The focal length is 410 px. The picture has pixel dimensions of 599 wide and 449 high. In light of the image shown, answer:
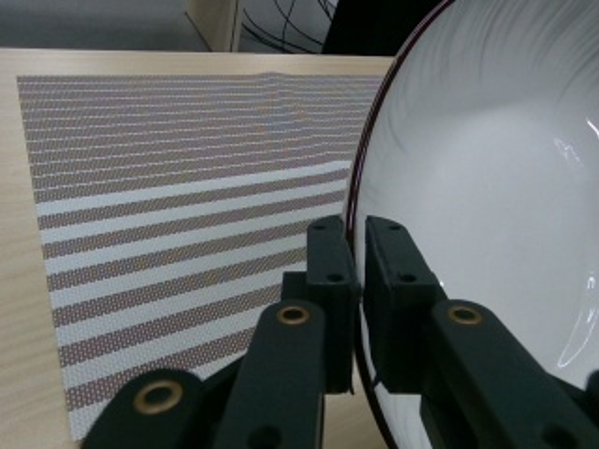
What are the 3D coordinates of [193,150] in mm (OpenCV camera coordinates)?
(-85, -60, 334)

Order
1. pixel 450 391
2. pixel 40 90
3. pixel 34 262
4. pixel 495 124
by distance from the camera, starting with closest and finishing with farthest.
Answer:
pixel 450 391, pixel 495 124, pixel 34 262, pixel 40 90

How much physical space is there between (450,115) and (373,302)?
0.093m

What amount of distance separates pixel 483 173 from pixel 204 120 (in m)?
0.269

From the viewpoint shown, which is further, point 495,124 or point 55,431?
point 55,431

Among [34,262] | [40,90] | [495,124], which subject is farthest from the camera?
[40,90]

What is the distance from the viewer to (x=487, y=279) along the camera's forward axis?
0.160 metres

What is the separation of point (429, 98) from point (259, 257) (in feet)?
0.548

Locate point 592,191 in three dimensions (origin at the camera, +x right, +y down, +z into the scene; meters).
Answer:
(0.131, -0.015, 0.173)

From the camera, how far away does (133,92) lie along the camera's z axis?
368 mm

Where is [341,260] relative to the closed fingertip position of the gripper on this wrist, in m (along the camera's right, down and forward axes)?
(-0.007, 0.000, -0.025)

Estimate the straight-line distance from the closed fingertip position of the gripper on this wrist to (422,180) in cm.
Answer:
5.1

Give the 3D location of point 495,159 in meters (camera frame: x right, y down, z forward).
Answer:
(0.080, -0.026, 0.161)

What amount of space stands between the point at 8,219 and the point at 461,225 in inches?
9.97

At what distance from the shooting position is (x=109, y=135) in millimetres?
322

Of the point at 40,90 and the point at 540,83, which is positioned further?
the point at 40,90

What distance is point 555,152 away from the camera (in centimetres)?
16.8

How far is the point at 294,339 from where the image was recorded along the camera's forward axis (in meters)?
0.065

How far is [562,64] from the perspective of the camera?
158mm

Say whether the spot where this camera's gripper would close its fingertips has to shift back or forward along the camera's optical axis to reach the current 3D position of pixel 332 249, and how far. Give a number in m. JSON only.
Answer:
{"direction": "back", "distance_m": 0.020}

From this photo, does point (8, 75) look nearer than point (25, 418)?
No

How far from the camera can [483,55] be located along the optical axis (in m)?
0.145

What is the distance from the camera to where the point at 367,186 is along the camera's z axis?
0.130 m

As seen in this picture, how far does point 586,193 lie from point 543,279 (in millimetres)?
45

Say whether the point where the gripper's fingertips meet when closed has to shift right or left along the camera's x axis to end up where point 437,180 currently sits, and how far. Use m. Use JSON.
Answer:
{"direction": "right", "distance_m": 0.036}

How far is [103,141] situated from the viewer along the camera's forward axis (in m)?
0.316

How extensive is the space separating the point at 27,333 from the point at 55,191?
4.01 inches
